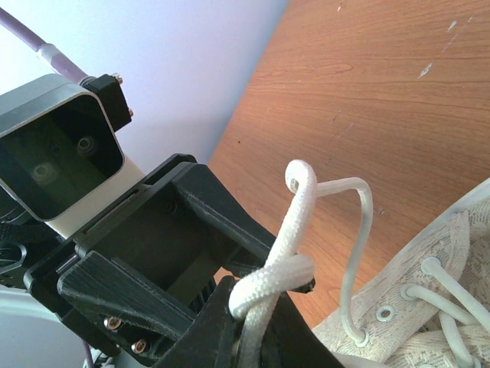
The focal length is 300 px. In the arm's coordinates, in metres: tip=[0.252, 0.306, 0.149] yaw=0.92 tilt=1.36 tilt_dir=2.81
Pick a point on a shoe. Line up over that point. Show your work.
Shoe: at (421, 314)
Going straight down, the gripper lands at: (414, 338)
Gap right in the image ≈ 0.008 m
Gap up in the image ≈ 0.007 m
Image right, in the arm's axes = (cos(yaw), sin(yaw)) = (cos(0.92), sin(0.92)) = (0.606, 0.796)
Image up, in the arm's axes = (-sin(yaw), cos(yaw)) = (-0.796, 0.606)
Move = gap right × image right + gap up × image up = 0.008 × (0.606, 0.796) + 0.007 × (-0.796, 0.606) = (-0.001, 0.011) m
Target = tip + move = (0.252, 0.306) + (-0.001, 0.011) = (0.251, 0.317) m
Length of the move = √((-0.001)² + 0.011²) = 0.011 m
Lined up already (within 0.02 m)? 0.011 < 0.02, so yes
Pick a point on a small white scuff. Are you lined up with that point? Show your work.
Small white scuff: at (424, 72)
Going straight down, the gripper lands at: (414, 338)
Gap right in the image ≈ 0.059 m
Gap up in the image ≈ 0.195 m
Image right, in the arm's axes = (cos(yaw), sin(yaw)) = (cos(0.92), sin(0.92)) = (0.606, 0.796)
Image up, in the arm's axes = (-sin(yaw), cos(yaw)) = (-0.796, 0.606)
Move = gap right × image right + gap up × image up = 0.059 × (0.606, 0.796) + 0.195 × (-0.796, 0.606) = (-0.119, 0.165) m
Target = tip + move = (0.252, 0.306) + (-0.119, 0.165) = (0.133, 0.471) m
Length of the move = √((-0.119)² + 0.165²) = 0.203 m
Lined up (within 0.02 m)? 0.203 ≥ 0.02, so no
